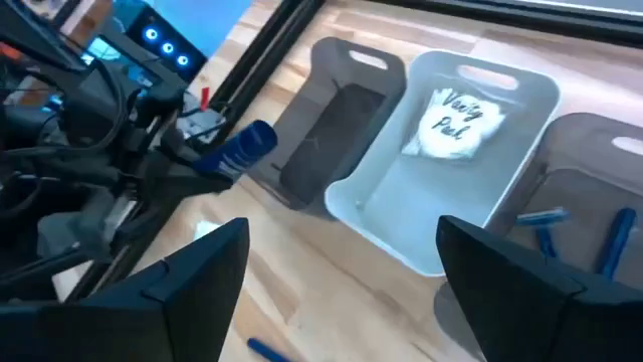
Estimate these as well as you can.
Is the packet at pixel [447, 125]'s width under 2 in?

no

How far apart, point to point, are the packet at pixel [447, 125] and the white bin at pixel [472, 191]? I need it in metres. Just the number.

0.073

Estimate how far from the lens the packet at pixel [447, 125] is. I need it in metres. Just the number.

0.335

